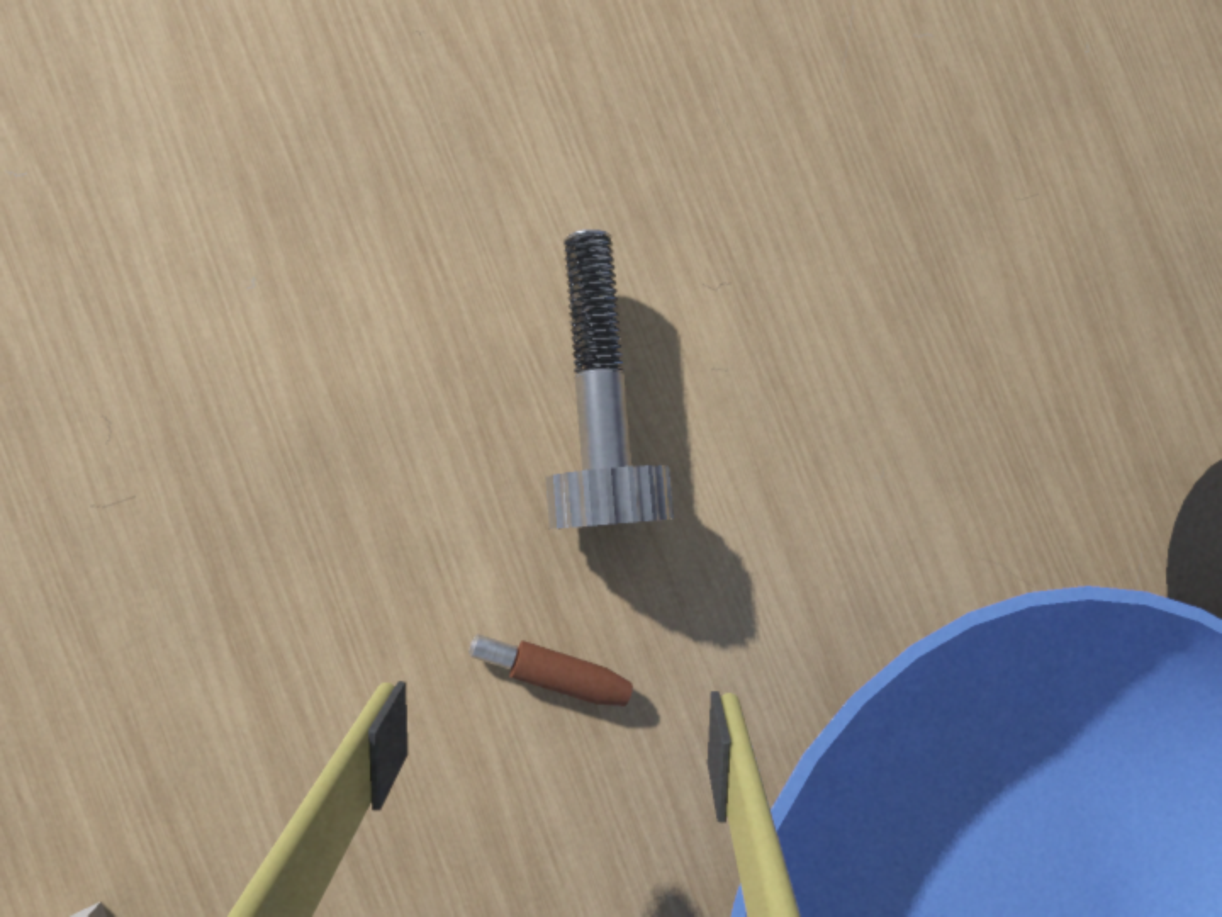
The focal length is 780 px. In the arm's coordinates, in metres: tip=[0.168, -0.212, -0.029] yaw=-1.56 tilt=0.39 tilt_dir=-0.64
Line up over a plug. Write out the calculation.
Plug: pixel (554, 671)
Where the gripper would land: (524, 675)
Gap right in the image ~ 0.006 m
Gap up in the image ~ 0.001 m
Image right, in the arm's axes = (cos(yaw), sin(yaw)) = (cos(-1.56), sin(-1.56)) = (0.011, -1.000)
Image up, in the arm's axes = (-sin(yaw), cos(yaw)) = (1.000, 0.011)
Move = gap right * image right + gap up * image up = 0.006 * (0.011, -1.000) + 0.001 * (1.000, 0.011) = (0.001, -0.006) m
Goal = tip + move = (0.168, -0.212) + (0.001, -0.006) = (0.169, -0.218) m
Length of the move = sqrt(0.001**2 + (-0.006)**2) = 0.006 m
Already lined up (within 0.02 m)? 0.006 < 0.02, so yes
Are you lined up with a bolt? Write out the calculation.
Bolt: pixel (601, 405)
Where the gripper would land: (524, 675)
Gap right in the image ~ 0.014 m
Gap up in the image ~ 0.061 m
Image right, in the arm's axes = (cos(yaw), sin(yaw)) = (cos(-1.56), sin(-1.56)) = (0.011, -1.000)
Image up, in the arm's axes = (-sin(yaw), cos(yaw)) = (1.000, 0.011)
Move = gap right * image right + gap up * image up = 0.014 * (0.011, -1.000) + 0.061 * (1.000, 0.011) = (0.061, -0.013) m
Goal = tip + move = (0.168, -0.212) + (0.061, -0.013) = (0.229, -0.225) m
Length of the move = sqrt(0.061**2 + (-0.013)**2) = 0.062 m
Lined up (within 0.02 m)? 0.062 >= 0.02, so no
